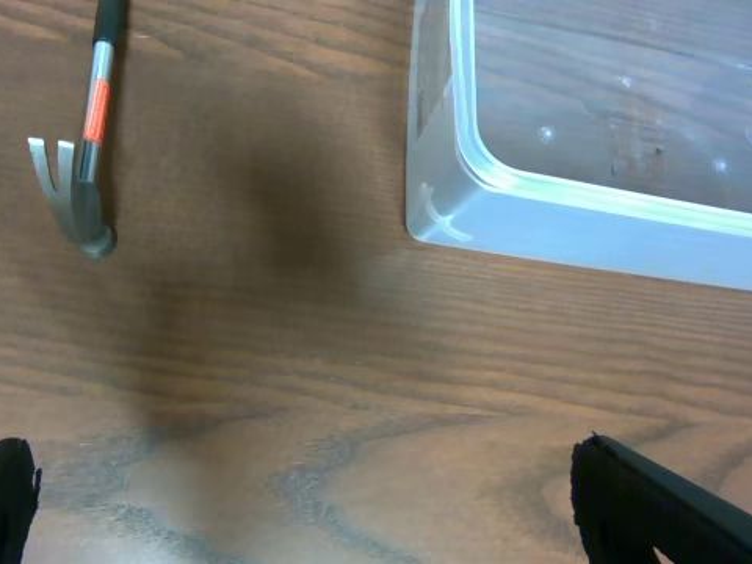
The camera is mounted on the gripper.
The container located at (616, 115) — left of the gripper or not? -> No.
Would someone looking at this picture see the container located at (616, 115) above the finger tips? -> Yes.
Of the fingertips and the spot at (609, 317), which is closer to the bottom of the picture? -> The fingertips.
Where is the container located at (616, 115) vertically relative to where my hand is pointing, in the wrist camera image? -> Up by 27 millimeters.
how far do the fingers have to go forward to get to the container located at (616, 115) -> 260 millimeters.
